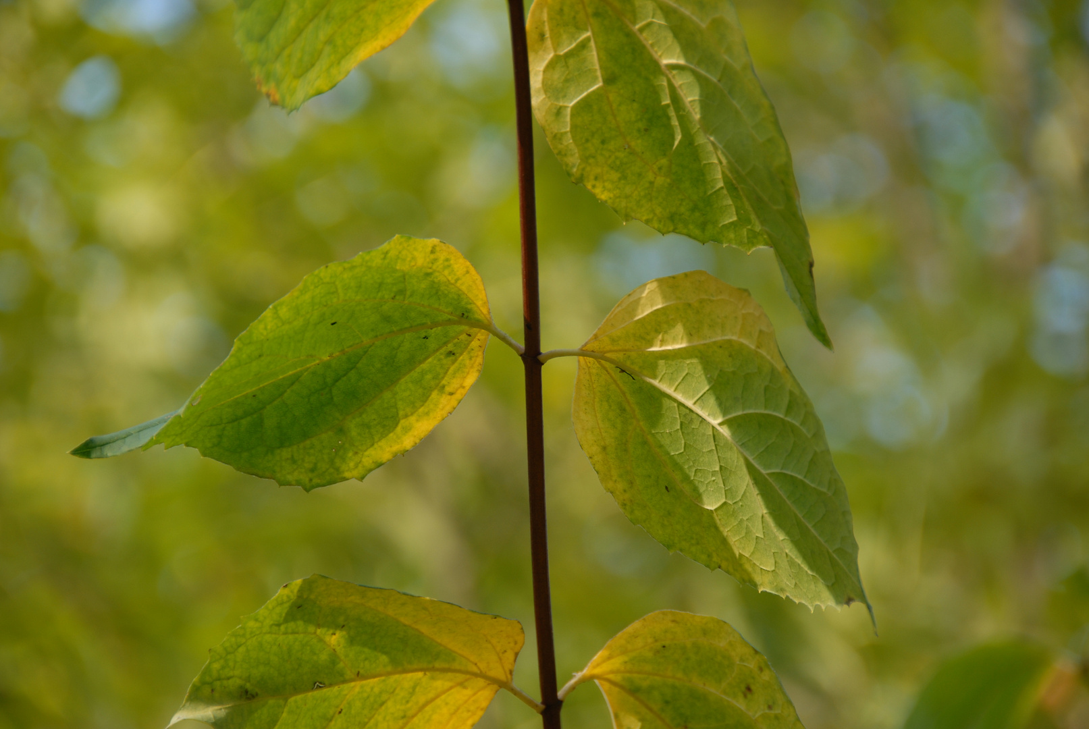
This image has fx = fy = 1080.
I need to know: is the yellow-green leaf blade seen at (x=714, y=441) over 300 mm from the camera? no
Guess how far the pair of opposite leaves seen at (x=634, y=405) is from the lens. Roughly is fine. approx. 178 mm
Distance of the spot at pixel (x=742, y=347) from the lens? Roughly is fine. approx. 176 mm
What depth does the camera see the spot at pixel (x=447, y=321) at? Roughly is fine. approx. 174 mm
How far off is the spot at pixel (x=591, y=390) from whoever took this picture? Roughly is fine. approx. 181 mm
Where along the depth axis is the spot at pixel (x=722, y=470), counting from the camera? Roughly is fine. approx. 172 mm
